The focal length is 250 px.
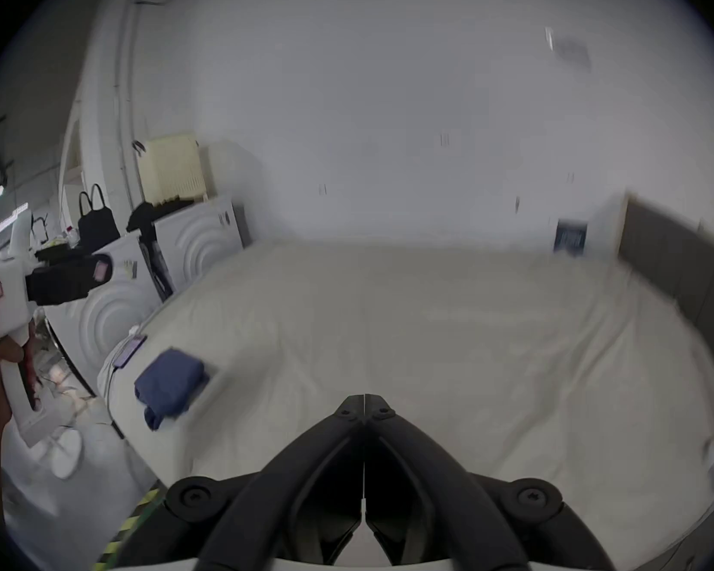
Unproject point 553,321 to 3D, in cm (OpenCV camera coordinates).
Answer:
(48.1, 8.5, 47.0)

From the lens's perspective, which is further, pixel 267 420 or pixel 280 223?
pixel 280 223

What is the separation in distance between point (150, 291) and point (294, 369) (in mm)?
962

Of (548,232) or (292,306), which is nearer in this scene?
(292,306)

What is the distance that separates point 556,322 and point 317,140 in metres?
1.280

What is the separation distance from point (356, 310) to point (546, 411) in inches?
19.68

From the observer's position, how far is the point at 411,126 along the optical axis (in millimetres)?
952

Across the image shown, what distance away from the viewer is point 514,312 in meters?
0.532

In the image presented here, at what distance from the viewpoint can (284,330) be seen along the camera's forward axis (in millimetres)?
602

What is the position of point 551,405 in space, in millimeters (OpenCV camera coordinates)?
(337, 206, 300)

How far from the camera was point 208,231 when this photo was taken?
120.8 cm

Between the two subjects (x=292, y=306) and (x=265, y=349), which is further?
(x=292, y=306)

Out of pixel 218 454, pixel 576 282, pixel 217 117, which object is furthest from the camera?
pixel 217 117

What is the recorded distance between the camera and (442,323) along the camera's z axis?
21.53 inches

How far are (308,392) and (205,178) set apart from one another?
5.955 feet

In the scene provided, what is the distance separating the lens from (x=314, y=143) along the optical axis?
1144 millimetres

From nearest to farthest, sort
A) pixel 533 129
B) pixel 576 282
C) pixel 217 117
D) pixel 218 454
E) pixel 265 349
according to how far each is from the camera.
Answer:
pixel 218 454, pixel 265 349, pixel 576 282, pixel 533 129, pixel 217 117

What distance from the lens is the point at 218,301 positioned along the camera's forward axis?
2.599 ft

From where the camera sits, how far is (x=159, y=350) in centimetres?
57.7

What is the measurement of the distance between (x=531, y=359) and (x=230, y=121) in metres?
1.875

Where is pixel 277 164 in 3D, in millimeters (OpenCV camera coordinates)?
(-462, -705, 1273)

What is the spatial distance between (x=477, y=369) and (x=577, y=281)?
22.78 inches

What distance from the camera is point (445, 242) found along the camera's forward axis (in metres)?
1.068
